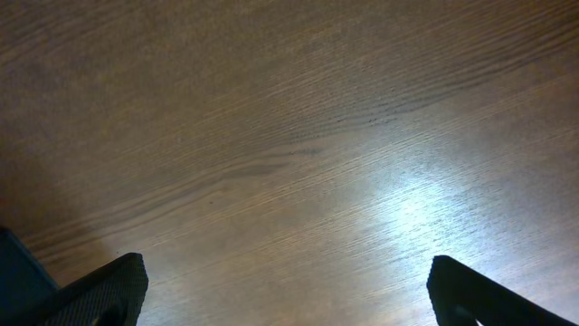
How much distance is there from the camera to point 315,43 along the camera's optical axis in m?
0.251

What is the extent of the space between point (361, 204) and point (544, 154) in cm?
19.1

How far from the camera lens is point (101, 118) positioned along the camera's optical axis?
26.0cm

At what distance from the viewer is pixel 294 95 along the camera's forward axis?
0.263 meters

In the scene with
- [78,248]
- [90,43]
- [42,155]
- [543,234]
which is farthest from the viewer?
[543,234]

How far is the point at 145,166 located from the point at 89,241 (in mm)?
105

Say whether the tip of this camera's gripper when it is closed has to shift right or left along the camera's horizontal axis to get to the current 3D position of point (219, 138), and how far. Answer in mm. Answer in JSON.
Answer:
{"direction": "left", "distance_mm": 62}

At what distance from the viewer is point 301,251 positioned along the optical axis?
31.3 cm

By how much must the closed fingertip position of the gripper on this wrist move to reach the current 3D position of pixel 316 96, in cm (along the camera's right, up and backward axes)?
(2.7, 9.4, -16.9)

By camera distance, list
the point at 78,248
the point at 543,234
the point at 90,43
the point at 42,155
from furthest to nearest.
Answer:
the point at 543,234
the point at 78,248
the point at 42,155
the point at 90,43

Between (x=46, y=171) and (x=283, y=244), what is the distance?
23.8 centimetres

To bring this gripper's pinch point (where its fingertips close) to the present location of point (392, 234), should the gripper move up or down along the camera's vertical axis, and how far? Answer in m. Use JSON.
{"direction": "down", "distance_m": 0.042}

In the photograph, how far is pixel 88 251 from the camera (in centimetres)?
30.0

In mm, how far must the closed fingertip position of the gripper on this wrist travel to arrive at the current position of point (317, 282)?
255

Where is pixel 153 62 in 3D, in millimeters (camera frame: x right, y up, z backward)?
(-114, 84, -248)

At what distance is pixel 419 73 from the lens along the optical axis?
262 millimetres

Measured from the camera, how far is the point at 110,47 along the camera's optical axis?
9.56 inches

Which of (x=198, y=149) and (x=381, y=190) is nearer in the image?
(x=198, y=149)

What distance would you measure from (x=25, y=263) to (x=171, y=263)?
14.0cm

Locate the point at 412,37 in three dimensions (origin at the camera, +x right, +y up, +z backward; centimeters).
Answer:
(10.9, 10.8, -25.3)

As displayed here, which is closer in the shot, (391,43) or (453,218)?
(391,43)

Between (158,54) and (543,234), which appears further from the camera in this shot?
(543,234)

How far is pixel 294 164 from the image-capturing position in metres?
0.283

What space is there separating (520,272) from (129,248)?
43.7 centimetres

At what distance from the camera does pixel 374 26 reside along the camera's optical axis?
24.9 cm

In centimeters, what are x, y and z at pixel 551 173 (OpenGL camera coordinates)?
(27.4, -1.2, -30.0)

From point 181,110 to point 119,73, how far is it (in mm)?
58
